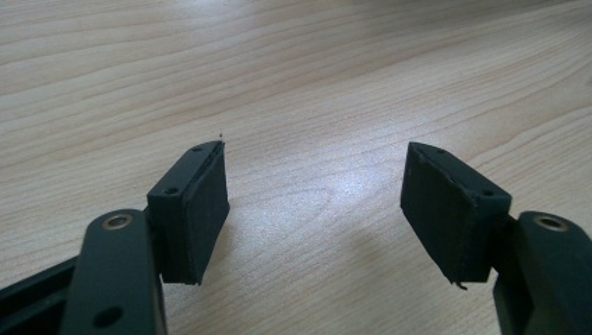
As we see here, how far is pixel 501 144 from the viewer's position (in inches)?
5.86

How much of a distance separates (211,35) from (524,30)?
20.1 cm

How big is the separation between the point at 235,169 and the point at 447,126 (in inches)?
4.16

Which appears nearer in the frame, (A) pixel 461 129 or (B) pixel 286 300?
(B) pixel 286 300

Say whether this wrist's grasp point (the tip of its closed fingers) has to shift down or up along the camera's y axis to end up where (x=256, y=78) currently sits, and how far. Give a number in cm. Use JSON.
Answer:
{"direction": "up", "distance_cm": 4.0}

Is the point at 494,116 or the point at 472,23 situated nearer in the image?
the point at 494,116

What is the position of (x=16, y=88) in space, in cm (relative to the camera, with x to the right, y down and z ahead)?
(-12.3, -3.5, 13.2)

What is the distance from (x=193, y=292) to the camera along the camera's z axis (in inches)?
4.01

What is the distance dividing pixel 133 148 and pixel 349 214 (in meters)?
0.093

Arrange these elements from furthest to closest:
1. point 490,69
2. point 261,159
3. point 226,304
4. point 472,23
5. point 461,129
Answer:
point 472,23 → point 490,69 → point 461,129 → point 261,159 → point 226,304

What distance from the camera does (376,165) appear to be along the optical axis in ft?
0.441

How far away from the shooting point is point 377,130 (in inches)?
5.67

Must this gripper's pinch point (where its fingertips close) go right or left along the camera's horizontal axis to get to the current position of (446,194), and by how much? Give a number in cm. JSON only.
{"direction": "right", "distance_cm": 3.5}

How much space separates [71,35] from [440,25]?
0.685 ft

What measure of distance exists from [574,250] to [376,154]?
8.4 centimetres

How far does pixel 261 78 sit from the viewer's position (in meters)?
0.151

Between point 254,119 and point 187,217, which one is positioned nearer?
point 187,217

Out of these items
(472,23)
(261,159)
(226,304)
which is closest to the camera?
(226,304)

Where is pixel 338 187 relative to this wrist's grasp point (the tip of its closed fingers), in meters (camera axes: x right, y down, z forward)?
(0.013, 0.013, 0.019)

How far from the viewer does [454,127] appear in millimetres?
150

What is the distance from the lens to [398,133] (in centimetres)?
14.5

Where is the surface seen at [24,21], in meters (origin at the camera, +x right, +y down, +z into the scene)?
(-0.137, -0.074, 0.152)

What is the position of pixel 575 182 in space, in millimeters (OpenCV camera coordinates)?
(133, 7, 143)

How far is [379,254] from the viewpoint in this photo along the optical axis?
0.115 meters

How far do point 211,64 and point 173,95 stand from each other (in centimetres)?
2.6

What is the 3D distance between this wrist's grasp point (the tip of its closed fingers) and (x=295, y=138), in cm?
3.0

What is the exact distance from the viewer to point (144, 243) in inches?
2.42
